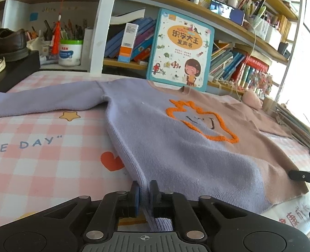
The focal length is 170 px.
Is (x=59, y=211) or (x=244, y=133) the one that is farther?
(x=244, y=133)

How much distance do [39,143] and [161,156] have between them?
0.154m

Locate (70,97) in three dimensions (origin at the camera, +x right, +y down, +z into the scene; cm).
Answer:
(-15.7, -5.6, 29.1)

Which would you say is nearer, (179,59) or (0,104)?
(0,104)

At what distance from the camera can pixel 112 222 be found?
64 mm

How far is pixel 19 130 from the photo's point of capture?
7.38 inches

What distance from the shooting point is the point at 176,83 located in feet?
1.975

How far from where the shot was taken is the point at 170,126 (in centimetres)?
26.7

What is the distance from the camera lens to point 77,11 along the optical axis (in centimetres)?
60.8

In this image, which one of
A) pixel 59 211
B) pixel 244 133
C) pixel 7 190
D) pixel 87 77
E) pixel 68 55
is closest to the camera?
pixel 59 211

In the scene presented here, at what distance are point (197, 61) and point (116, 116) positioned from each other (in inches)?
18.84

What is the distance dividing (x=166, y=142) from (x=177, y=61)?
17.54 inches

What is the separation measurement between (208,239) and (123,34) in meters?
0.631

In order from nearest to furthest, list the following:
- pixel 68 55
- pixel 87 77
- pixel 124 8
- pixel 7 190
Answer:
1. pixel 7 190
2. pixel 87 77
3. pixel 68 55
4. pixel 124 8

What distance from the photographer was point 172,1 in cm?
49.3

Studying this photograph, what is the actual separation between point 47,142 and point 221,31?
0.888m

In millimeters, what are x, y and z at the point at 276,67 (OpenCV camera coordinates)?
(714, -362, 780)

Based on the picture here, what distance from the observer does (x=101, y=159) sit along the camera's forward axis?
0.189m

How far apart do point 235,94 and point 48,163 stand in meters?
0.761

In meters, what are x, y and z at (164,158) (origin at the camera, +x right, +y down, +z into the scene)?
(0.011, 0.036, 0.190)

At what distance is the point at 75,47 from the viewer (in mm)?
512

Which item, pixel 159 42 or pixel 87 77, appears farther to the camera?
pixel 159 42

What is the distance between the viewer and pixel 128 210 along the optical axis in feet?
0.286
